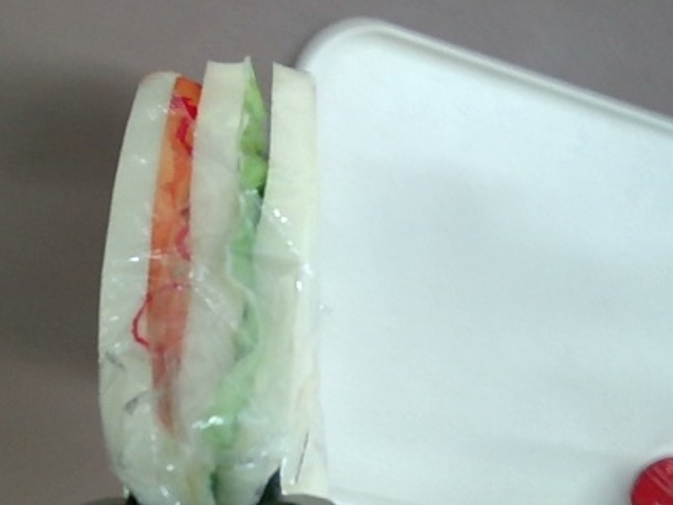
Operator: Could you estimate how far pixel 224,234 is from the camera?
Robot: 14.0cm
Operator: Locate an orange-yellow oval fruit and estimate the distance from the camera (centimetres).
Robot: I can't spot any orange-yellow oval fruit.
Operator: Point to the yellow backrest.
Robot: I don't see the yellow backrest anywhere in the frame.
